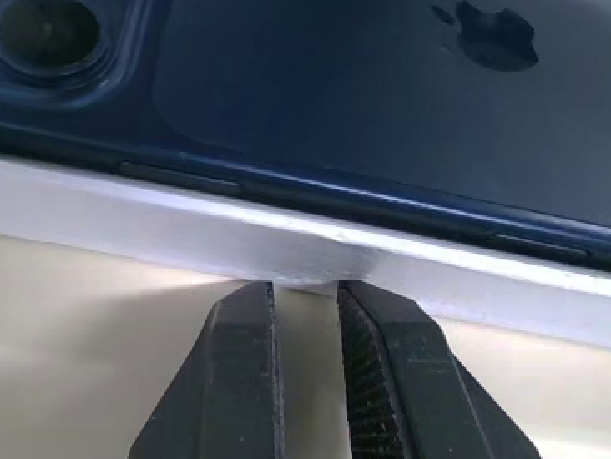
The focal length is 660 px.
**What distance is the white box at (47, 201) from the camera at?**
Close to 9 cm.

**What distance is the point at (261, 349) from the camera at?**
Close to 7 cm.

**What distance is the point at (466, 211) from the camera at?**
Close to 9 cm.

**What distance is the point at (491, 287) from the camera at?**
Close to 10 cm.

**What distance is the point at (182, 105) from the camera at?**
Close to 9 cm.

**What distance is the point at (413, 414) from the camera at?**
Close to 7 cm.

